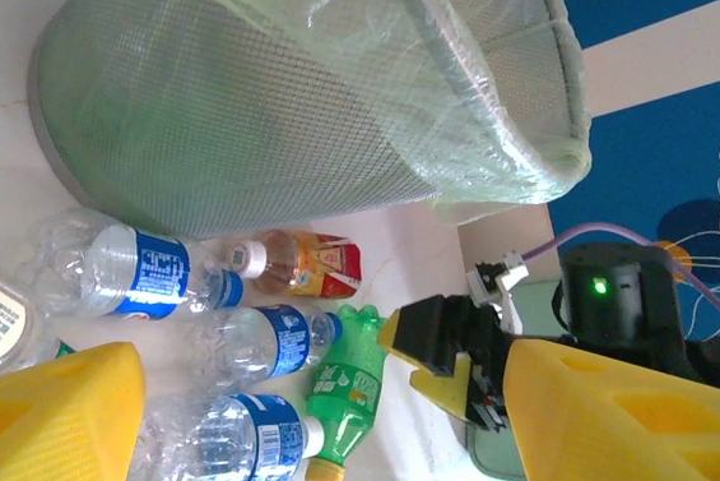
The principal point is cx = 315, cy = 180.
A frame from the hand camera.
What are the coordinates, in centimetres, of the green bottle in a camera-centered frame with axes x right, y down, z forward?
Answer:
(2.5, 18.4, 42.2)
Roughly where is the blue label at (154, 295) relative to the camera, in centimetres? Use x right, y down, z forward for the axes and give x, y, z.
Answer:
(-9.8, 7.0, 30.6)
